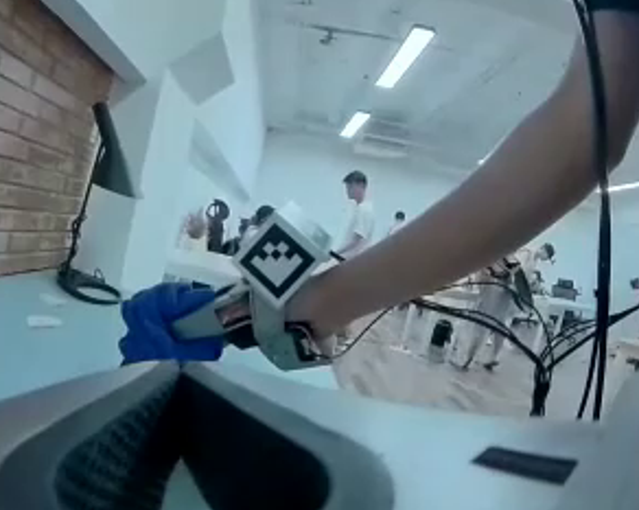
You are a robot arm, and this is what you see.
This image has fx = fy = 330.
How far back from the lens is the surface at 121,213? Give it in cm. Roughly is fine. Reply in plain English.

The distance between the lens and the surface at 121,213 is 88 centimetres.

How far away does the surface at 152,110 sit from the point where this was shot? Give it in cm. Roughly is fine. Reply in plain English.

The camera is separated from the surface at 152,110 by 88 centimetres.

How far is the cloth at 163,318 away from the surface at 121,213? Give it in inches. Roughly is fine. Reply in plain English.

Measured in 3D, the distance from the cloth at 163,318 to the surface at 121,213 is 28 inches.

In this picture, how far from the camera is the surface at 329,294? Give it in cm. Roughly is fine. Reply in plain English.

Relative to the camera, the surface at 329,294 sits at a depth of 34 centimetres.

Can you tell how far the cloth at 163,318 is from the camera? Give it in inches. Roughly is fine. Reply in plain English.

The camera sees the cloth at 163,318 at a depth of 14 inches.

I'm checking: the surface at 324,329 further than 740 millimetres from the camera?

nope

